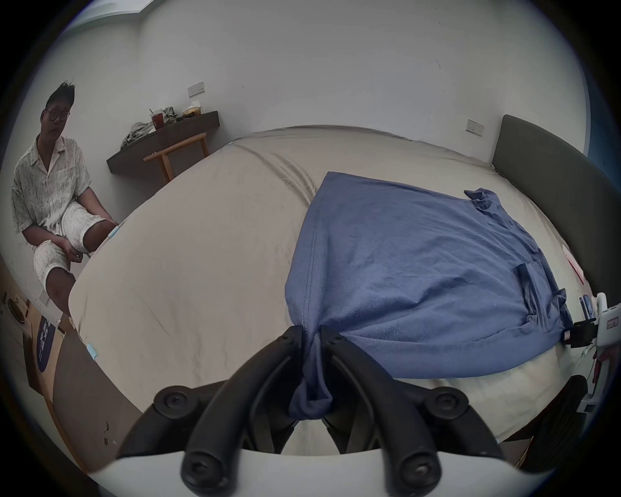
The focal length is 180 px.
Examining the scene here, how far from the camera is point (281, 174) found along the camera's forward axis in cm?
51.1

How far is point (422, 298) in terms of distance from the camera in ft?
0.631

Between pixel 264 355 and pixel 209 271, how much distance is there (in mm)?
234

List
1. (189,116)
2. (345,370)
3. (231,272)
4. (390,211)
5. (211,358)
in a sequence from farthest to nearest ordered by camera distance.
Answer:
(189,116)
(390,211)
(231,272)
(211,358)
(345,370)

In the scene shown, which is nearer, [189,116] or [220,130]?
[189,116]

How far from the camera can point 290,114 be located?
3.572ft

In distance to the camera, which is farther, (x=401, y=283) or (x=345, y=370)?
(x=401, y=283)

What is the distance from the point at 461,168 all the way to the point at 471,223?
0.638 meters

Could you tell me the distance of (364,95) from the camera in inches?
35.97

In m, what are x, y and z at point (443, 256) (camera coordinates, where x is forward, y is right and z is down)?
(0.246, 0.212, 0.012)

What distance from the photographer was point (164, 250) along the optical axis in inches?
11.80

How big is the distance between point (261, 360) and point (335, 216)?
0.929 feet

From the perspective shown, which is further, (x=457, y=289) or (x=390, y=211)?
(x=390, y=211)

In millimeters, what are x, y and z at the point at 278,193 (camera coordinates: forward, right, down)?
(428, -78, -135)

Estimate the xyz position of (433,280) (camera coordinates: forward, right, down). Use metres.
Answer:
(0.210, 0.165, 0.042)

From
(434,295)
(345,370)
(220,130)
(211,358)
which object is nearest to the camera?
(345,370)

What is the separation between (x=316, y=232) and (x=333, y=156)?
18.90 inches

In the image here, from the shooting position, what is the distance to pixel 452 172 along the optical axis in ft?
1.949

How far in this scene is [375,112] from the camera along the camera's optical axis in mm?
987

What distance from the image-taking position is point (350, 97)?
944mm

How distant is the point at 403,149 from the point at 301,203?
764 mm

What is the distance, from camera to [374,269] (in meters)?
0.232

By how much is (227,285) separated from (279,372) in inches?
8.11
